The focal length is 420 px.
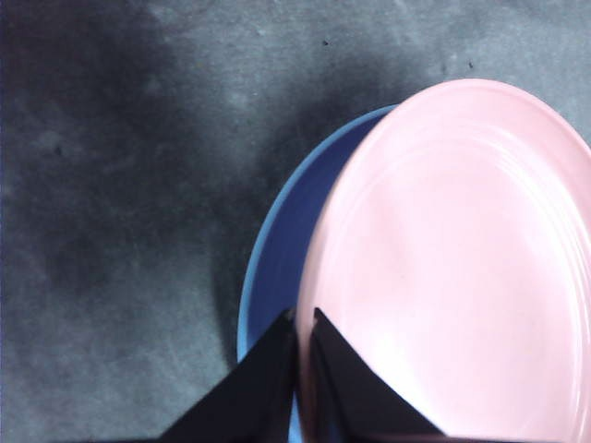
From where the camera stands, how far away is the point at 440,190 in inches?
6.17

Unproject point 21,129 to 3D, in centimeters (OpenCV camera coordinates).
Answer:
(-9.9, -3.3, 14.8)

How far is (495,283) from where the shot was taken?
169mm

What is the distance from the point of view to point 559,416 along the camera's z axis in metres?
0.194

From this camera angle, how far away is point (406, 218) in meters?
0.143

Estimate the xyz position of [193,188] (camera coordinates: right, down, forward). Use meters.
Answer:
(-0.045, -0.014, 0.171)

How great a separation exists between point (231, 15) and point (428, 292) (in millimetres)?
143

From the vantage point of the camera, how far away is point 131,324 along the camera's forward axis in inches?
6.20

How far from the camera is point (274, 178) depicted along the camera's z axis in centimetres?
18.6

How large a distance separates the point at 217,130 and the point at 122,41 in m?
0.049

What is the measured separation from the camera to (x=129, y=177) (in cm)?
16.2

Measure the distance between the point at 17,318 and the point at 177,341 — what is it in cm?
5.4

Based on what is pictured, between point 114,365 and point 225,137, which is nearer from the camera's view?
point 114,365

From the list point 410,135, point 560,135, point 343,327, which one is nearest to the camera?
point 343,327

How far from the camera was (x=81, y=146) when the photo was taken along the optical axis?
0.511 ft

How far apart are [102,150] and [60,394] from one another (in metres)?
0.088

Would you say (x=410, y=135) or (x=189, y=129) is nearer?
(x=410, y=135)
